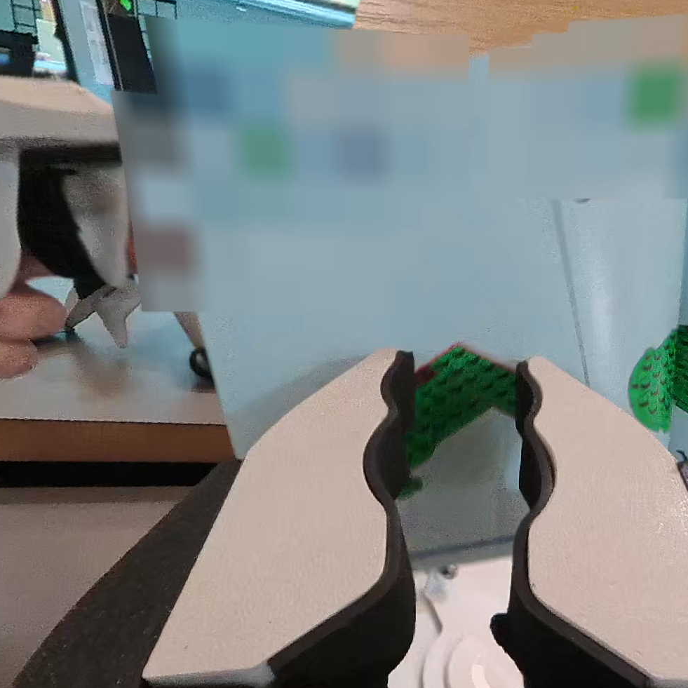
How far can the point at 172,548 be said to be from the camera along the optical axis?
0.081 metres

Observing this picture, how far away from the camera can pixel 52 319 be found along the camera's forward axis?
252mm

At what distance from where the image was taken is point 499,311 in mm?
135

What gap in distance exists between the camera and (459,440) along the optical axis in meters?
0.135

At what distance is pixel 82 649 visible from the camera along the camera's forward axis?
6.9 cm

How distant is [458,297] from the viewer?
0.440 ft
